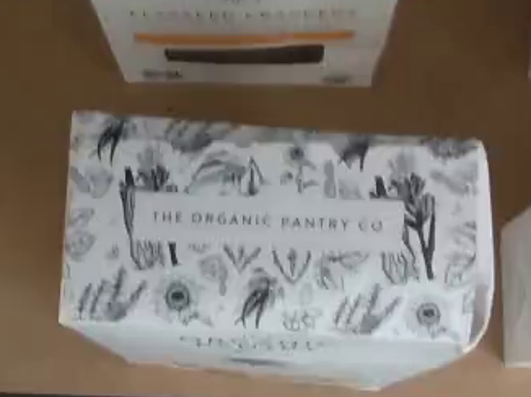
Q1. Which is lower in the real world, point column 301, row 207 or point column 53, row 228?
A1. point column 53, row 228

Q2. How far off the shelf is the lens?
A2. 465 mm

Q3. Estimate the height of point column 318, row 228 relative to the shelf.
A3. 189 mm

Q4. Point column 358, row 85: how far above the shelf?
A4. 0 mm

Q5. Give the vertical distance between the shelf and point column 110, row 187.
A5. 186 mm

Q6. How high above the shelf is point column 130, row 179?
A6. 186 mm

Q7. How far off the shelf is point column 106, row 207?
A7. 185 mm

